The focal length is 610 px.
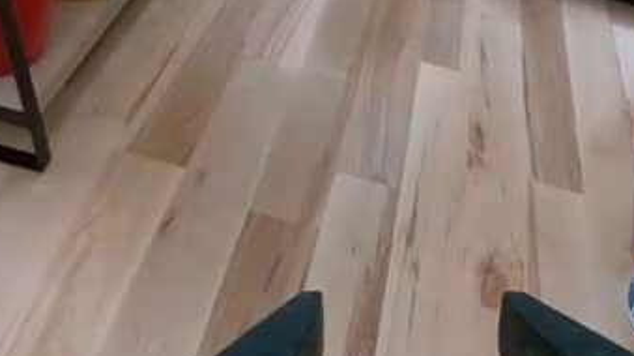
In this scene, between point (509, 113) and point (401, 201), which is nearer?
point (401, 201)

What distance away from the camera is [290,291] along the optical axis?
331 mm

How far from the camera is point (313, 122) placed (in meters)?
0.42

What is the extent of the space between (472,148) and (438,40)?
128mm

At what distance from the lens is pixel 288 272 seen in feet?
1.11

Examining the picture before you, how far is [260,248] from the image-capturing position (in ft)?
1.14

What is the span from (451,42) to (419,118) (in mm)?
112

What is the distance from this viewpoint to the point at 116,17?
46.0 cm

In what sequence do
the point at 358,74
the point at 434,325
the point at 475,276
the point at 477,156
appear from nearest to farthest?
the point at 434,325 → the point at 475,276 → the point at 477,156 → the point at 358,74

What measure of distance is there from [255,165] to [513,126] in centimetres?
20.5

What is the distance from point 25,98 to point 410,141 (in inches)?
9.43

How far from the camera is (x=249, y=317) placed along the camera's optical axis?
0.32 meters

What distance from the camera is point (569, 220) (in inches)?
15.87

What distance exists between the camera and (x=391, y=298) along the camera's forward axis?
1.110 ft

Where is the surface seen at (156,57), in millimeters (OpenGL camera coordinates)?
(-112, 84, -440)

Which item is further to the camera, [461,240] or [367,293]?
[461,240]

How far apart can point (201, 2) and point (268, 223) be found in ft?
0.72

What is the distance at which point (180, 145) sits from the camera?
38.9 centimetres

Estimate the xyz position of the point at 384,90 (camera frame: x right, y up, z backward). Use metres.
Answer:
(0.052, 0.065, -0.460)

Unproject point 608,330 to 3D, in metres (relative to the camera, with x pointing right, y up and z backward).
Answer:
(0.176, -0.092, -0.346)

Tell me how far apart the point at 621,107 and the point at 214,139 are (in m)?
0.34

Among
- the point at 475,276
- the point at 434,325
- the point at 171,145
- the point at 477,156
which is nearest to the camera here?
the point at 434,325

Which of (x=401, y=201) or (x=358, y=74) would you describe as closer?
(x=401, y=201)
